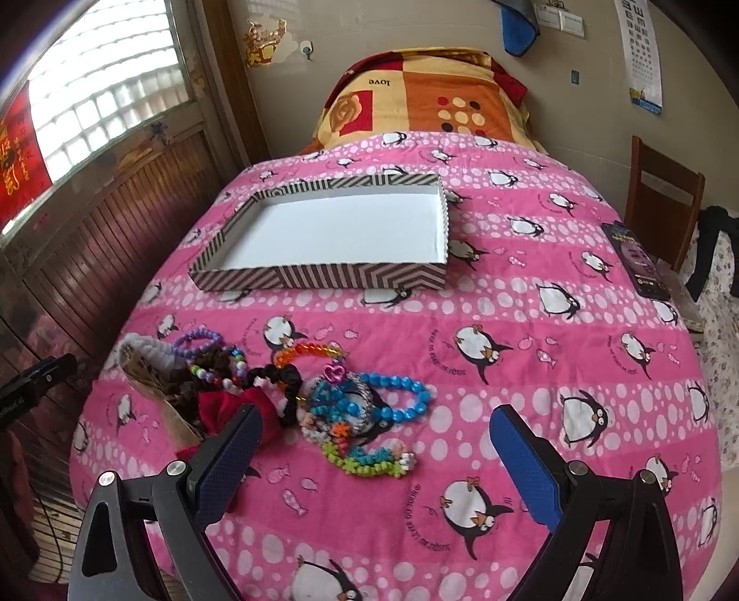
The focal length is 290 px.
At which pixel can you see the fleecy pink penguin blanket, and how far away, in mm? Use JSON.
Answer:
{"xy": [509, 300], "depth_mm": 268}

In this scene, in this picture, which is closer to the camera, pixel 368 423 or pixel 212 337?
pixel 368 423

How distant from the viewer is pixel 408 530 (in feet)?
0.515

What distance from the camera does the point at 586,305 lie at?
25.0 cm

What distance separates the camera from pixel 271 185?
51.4cm

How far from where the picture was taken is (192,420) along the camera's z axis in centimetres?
21.0

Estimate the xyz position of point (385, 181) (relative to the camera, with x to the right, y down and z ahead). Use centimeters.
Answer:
(2.2, -23.3, 41.1)

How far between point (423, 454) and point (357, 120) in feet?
2.244

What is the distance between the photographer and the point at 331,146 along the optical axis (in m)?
0.597

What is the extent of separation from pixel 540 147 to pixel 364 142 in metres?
0.451

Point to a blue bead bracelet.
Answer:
[407, 398]

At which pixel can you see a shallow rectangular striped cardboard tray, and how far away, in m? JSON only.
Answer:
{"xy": [323, 278], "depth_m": 0.294}

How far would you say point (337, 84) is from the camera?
0.590m

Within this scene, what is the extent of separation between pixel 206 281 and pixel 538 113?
95.4 cm

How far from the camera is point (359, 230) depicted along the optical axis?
371mm

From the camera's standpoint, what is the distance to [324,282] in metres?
0.298

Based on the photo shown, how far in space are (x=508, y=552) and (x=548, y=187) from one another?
0.519 m

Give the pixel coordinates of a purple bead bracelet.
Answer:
(198, 340)

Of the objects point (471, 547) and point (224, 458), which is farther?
point (471, 547)

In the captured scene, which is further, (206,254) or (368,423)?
(206,254)

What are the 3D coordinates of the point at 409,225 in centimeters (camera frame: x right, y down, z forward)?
(5.1, -13.8, 36.5)
